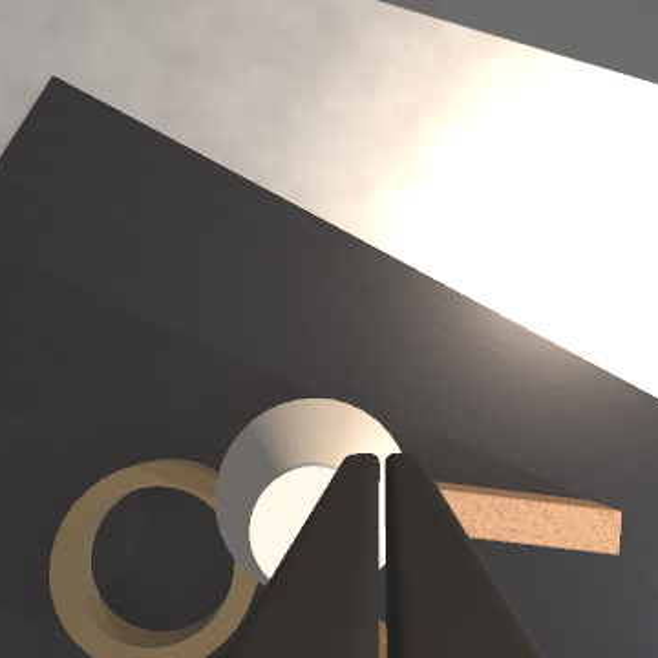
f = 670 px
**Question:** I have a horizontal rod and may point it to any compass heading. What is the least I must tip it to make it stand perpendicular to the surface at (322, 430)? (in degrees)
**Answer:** Approximately 26°

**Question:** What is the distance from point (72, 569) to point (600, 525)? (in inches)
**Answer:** Approximately 10 inches

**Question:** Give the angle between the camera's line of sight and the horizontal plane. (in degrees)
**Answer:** Approximately 83°

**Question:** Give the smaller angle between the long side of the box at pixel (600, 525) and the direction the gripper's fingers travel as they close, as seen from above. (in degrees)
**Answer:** Approximately 7°

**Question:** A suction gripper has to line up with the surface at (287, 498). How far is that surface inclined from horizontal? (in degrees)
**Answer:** Approximately 0°

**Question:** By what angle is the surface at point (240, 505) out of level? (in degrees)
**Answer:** Approximately 65°

